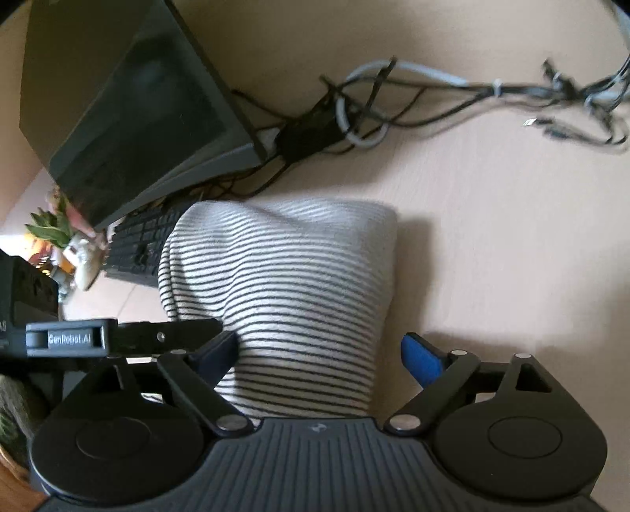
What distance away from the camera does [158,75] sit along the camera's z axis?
17.1 centimetres

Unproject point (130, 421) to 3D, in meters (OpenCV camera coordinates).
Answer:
(-0.041, 0.034, 0.048)

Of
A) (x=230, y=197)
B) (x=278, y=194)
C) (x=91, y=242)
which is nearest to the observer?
(x=278, y=194)

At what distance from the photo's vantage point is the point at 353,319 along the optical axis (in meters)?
0.14

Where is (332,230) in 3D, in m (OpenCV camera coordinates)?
(0.007, -0.019, 0.159)

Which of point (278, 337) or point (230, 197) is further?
point (230, 197)

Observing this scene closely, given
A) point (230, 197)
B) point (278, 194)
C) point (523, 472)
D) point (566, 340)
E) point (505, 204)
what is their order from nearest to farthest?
point (523, 472)
point (566, 340)
point (505, 204)
point (278, 194)
point (230, 197)

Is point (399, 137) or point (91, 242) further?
point (91, 242)

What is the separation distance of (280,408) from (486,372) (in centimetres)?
8.2

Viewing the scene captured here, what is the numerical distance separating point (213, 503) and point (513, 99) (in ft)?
1.20

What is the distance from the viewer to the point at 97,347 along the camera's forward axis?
0.11 meters

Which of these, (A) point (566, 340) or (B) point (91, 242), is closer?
(A) point (566, 340)

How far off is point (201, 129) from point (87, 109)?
0.22 meters

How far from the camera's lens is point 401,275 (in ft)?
0.64

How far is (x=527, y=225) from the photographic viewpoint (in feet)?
0.54

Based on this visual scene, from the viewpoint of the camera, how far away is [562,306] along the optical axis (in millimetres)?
123

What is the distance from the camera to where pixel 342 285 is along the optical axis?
0.15m

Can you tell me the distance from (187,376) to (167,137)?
0.24 metres

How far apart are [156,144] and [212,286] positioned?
18.3 centimetres

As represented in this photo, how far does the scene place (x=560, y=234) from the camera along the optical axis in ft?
0.47

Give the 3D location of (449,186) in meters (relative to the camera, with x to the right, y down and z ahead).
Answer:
(0.106, -0.065, 0.221)

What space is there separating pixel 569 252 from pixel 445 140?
171 mm

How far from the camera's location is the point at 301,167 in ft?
1.21
